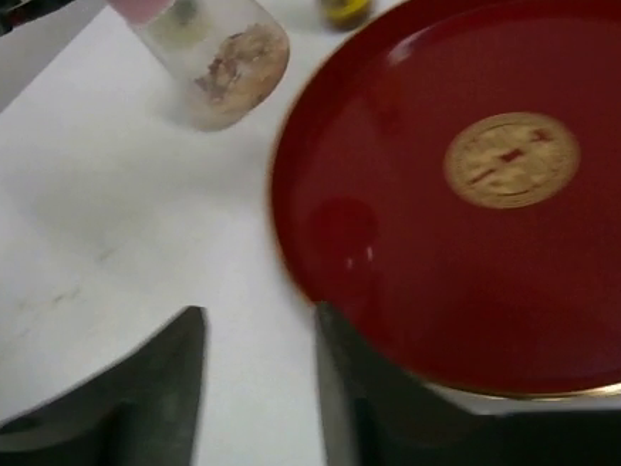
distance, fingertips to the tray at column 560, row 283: 0.204 meters
